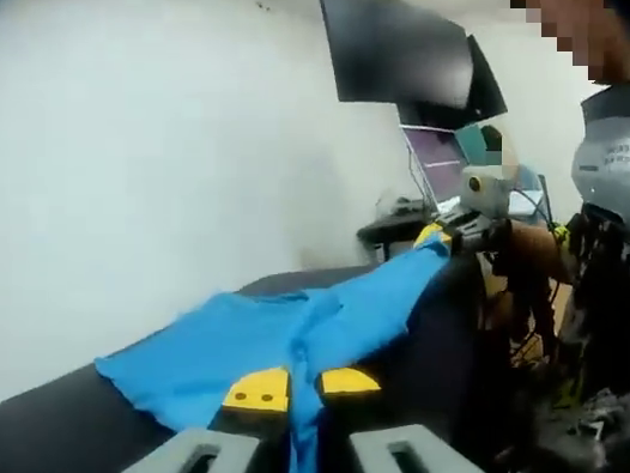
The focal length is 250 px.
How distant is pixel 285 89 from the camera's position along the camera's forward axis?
3.656 ft

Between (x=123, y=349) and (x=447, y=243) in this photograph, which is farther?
(x=123, y=349)

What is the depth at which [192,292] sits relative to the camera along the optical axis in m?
0.686

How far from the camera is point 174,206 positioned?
0.672 m

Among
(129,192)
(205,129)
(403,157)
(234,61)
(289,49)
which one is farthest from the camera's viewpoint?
(403,157)

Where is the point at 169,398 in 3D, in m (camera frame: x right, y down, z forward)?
(-0.199, 0.220, 0.252)

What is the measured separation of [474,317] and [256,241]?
757 mm

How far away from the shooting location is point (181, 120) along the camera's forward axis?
0.701m

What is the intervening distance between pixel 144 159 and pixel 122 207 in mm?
160

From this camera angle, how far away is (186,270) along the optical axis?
681mm

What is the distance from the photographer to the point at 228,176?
2.733 ft

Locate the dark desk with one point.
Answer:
(35, 426)

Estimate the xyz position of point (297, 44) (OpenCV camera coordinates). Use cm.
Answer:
(-8.9, -120.3, 124.8)

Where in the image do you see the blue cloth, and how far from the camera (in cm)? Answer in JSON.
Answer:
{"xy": [273, 337], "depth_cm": 39.2}

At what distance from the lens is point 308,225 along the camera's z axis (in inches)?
44.59

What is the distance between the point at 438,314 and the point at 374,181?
148.6 cm

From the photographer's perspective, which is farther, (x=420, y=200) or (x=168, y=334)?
(x=420, y=200)

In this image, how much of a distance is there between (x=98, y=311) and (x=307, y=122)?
47.40 inches

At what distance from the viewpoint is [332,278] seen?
662 mm
